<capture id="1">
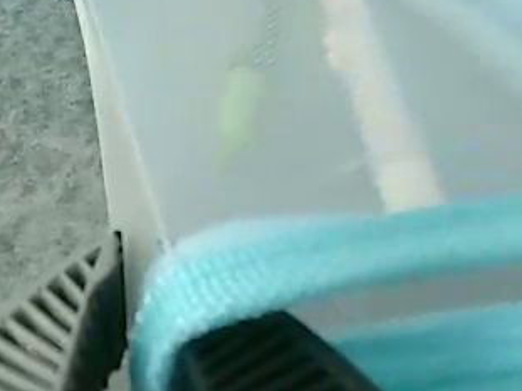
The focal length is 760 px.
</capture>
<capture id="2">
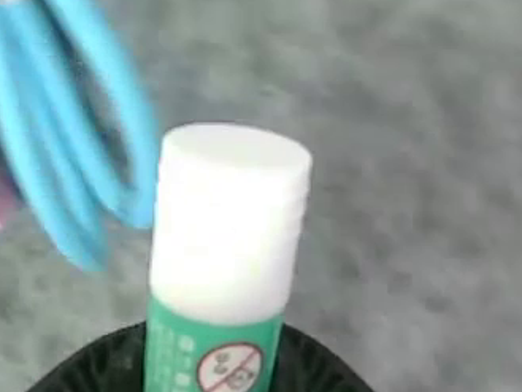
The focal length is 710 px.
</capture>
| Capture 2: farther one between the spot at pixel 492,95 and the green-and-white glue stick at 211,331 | The spot at pixel 492,95. |
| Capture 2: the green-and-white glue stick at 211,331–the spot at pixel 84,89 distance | 6.8 centimeters. |
